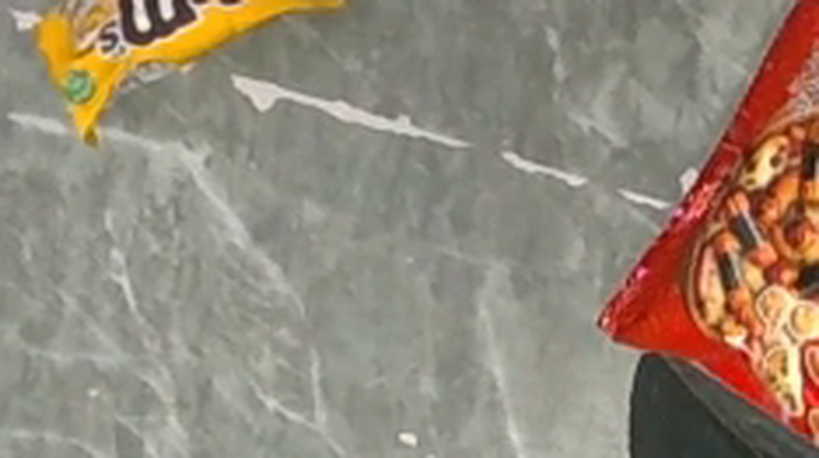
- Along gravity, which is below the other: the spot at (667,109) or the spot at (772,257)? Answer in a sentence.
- It's the spot at (667,109).
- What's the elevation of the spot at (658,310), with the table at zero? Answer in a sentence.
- Its height is 2.4 centimetres.
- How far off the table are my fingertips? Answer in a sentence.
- The drop is 28.3 centimetres.
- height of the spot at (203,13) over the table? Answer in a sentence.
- It's 2.9 centimetres up.
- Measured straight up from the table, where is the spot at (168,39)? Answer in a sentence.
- It's 2.9 centimetres up.
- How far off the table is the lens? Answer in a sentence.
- The camera is at 41.3 centimetres.
